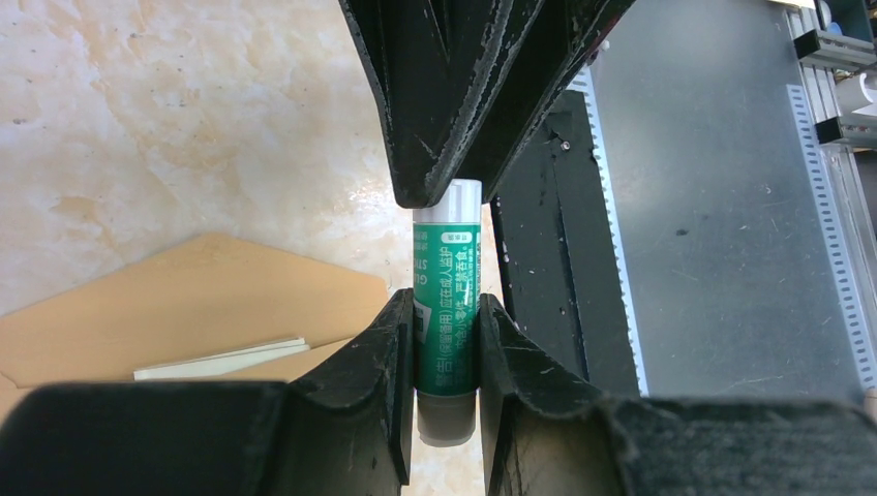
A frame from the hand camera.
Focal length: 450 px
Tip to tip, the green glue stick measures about 2.8in.
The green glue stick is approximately 0.7in in width.
